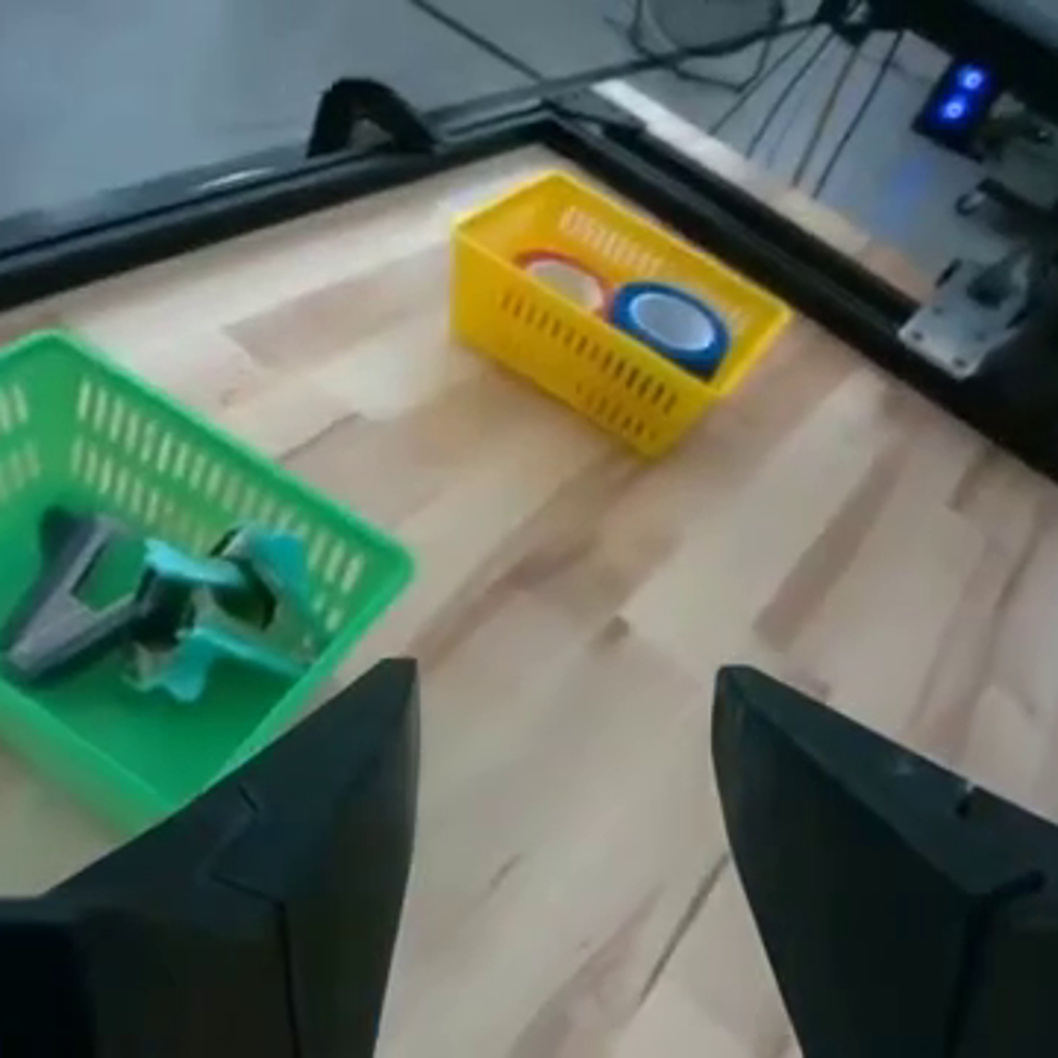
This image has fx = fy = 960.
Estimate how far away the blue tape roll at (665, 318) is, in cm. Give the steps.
Real span ≈ 7.3 cm
Edges: (619, 288), (724, 354)
Span in pixels = √((724 - 619)² + (354 - 288)²) = 124 px
Distance from the camera = focal length × real span / span in pixels = 960 × 7.3 / 124 = 56.5 cm
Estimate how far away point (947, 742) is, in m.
0.485
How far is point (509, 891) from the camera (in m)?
0.340
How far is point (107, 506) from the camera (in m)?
0.380
